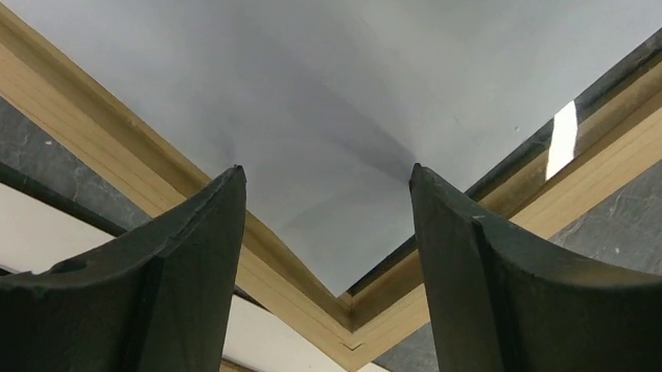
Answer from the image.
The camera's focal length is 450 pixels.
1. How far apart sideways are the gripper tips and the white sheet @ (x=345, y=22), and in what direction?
Right: 5 millimeters
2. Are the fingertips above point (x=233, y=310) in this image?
Yes
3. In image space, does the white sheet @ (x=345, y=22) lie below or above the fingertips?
Above
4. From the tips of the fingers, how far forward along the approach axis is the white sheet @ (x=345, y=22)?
35 millimeters
